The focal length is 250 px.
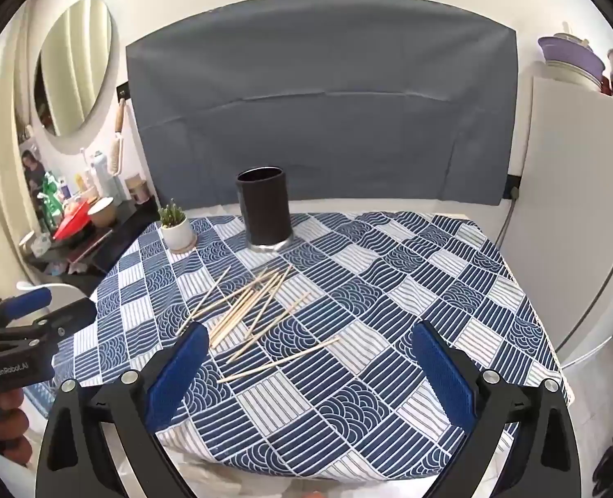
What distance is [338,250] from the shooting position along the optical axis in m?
0.53

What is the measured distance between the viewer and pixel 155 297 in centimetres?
44.7

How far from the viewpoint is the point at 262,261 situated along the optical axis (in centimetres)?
52.4

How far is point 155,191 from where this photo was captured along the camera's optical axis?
73.9cm

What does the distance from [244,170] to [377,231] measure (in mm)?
402

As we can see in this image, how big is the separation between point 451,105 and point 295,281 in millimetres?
605

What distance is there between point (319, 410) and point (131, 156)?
887mm

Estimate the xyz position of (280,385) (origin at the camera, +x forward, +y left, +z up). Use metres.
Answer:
(0.301, 0.034, -0.182)

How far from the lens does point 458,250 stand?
50.1cm

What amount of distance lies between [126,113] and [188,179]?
33.4cm

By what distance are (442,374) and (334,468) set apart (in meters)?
0.24

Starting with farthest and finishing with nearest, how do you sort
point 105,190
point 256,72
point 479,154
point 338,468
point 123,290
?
1. point 105,190
2. point 479,154
3. point 256,72
4. point 123,290
5. point 338,468

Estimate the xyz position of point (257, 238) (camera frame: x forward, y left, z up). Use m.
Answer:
(0.541, 0.106, 0.022)

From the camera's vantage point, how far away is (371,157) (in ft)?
2.08

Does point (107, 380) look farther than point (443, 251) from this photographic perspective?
No

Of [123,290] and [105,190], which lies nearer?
[123,290]

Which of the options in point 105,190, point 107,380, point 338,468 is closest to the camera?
point 338,468

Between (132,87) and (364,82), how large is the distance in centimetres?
68.4

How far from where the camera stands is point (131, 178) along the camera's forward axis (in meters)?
0.66

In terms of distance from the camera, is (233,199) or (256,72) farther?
(233,199)

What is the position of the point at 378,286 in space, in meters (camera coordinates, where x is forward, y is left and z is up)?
(0.432, -0.128, -0.065)

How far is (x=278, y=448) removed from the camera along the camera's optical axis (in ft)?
0.75

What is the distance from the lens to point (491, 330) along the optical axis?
1.061 ft
